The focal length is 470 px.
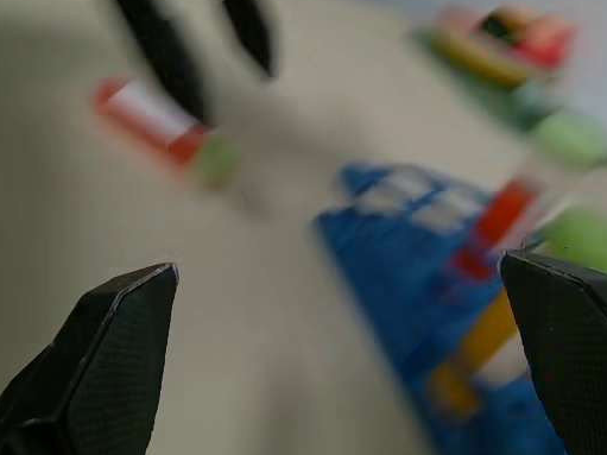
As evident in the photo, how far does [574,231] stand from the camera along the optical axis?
152 millimetres

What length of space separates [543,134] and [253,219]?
0.522ft

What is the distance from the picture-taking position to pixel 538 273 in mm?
86

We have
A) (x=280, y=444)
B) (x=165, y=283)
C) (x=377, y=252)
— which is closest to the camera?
(x=165, y=283)

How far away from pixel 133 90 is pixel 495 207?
22.8 cm

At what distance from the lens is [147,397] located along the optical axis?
0.261 feet

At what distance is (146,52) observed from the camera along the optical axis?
0.667 feet

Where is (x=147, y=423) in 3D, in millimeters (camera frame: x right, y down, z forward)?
(-27, 34, 79)

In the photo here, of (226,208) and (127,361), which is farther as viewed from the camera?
(226,208)

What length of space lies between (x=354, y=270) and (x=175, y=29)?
0.147 m

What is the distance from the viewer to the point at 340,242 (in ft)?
0.883

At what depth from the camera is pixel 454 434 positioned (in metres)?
0.197

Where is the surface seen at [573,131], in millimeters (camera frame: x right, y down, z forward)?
(123, -44, 218)

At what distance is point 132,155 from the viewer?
0.292 metres

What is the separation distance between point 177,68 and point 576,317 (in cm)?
18.4

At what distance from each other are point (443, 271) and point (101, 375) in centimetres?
19.6

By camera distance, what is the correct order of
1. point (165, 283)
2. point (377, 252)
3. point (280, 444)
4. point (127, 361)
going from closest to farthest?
point (127, 361) → point (165, 283) → point (280, 444) → point (377, 252)

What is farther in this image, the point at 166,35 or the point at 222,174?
the point at 222,174

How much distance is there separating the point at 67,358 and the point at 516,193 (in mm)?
232

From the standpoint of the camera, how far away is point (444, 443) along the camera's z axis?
0.201 m

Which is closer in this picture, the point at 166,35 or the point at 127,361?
the point at 127,361

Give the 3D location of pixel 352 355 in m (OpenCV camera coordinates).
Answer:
(0.024, 0.063, 0.231)

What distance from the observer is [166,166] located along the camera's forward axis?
294mm
